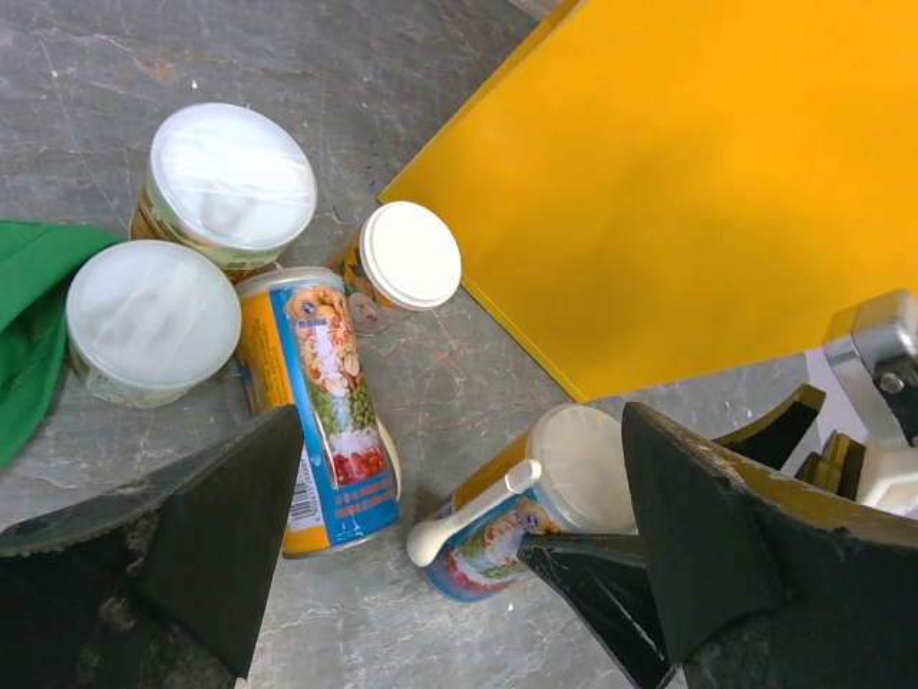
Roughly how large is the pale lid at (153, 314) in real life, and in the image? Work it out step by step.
Real span ≈ 6.5 cm
Opposite edges: (153, 241), (153, 388)
Span in pixels = 388 - 241 = 147 px
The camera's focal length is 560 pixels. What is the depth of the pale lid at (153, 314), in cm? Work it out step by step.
Distance from the camera = focal length * real span / span in pixels = 560 * 6.5 / 147 = 24.8 cm
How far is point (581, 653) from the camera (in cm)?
42.0
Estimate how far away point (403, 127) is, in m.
0.447
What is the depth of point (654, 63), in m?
0.260
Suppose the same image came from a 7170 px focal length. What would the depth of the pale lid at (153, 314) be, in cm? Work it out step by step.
Distance from the camera = focal length * real span / span in pixels = 7170 * 6.5 / 147 = 317.0 cm
